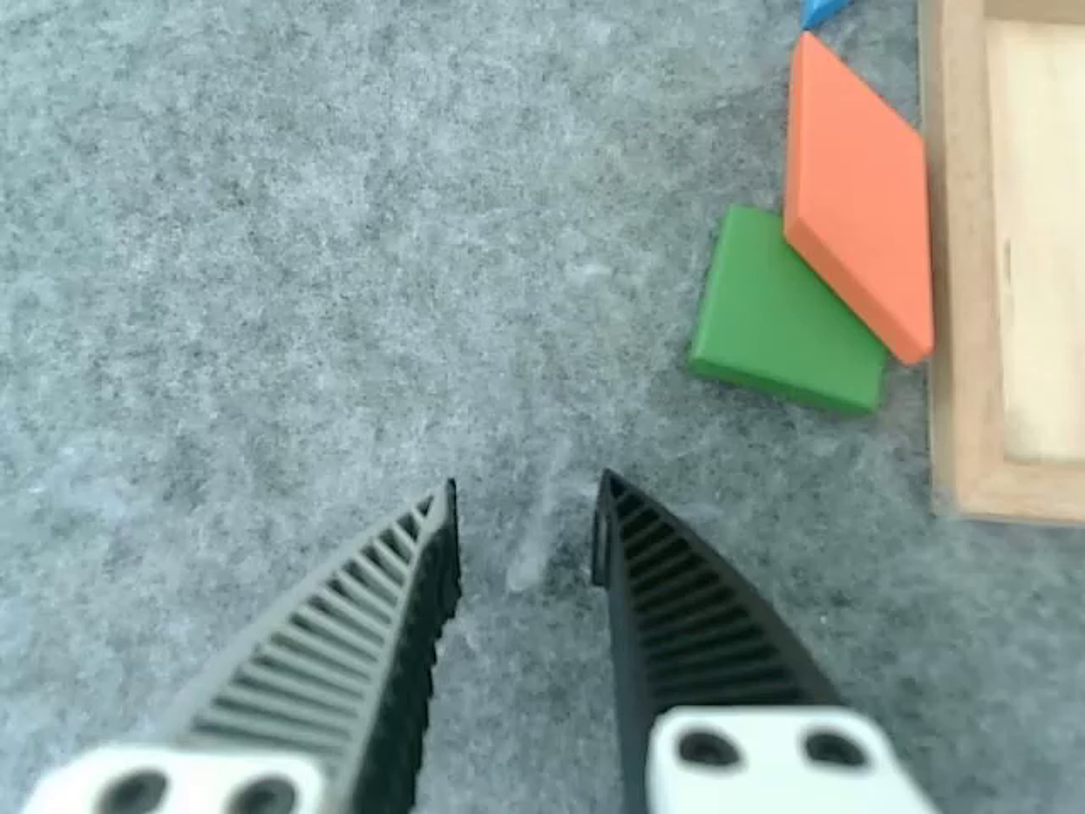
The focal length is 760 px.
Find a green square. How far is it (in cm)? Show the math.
Pixel: (777, 331)
Opposite edges: (705, 286), (866, 328)
Apparent size = √((866 − 705)² + (328 − 286)²) = 166 px
Real size ≈ 3.1 cm
Depth = focal length × real size ÷ apparent size = 760 × 3.1 ÷ 166 = 14.2 cm
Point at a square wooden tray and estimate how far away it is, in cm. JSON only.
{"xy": [1004, 60], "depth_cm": 16.8}
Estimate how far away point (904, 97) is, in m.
0.17
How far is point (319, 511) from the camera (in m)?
0.15
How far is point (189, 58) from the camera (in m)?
0.17
